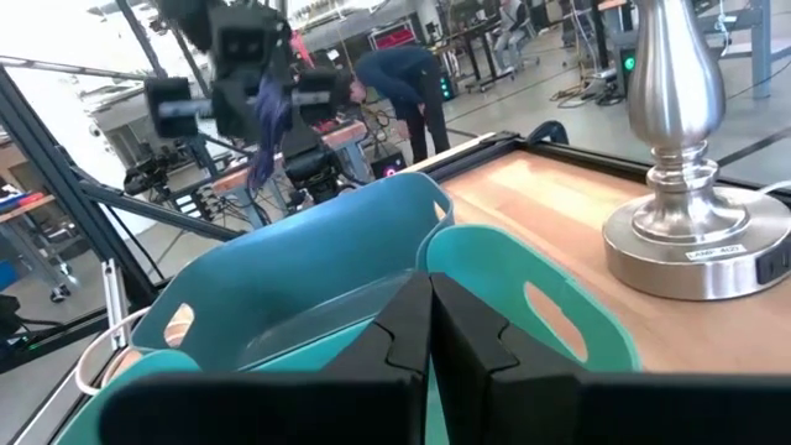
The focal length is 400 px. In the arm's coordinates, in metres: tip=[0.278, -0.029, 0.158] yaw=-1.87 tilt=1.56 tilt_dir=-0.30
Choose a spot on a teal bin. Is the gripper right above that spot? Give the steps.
Teal bin: pixel (292, 283)
Going straight down, the gripper lands: below the image
Offset right in the image ≈ -0.193 m
Offset up in the image ≈ 0.330 m
Image right, in the arm's axes = (cos(yaw), sin(yaw)) = (cos(-1.87), sin(-1.87)) = (-0.295, -0.956)
Image up, in the arm's axes = (-sin(yaw), cos(yaw)) = (0.956, -0.295)
Move = offset right × image right + offset up × image up = -0.193 × (-0.295, -0.956) + 0.330 × (0.956, -0.295) = (0.372, 0.087) m
Goal = tip + move = (0.278, -0.029) + (0.372, 0.087) = (0.650, 0.058) m
Distance to move = √(0.372² + 0.087²) = 0.382 m
Lined up (within 0.02 m)? 0.382 ≥ 0.02, so no
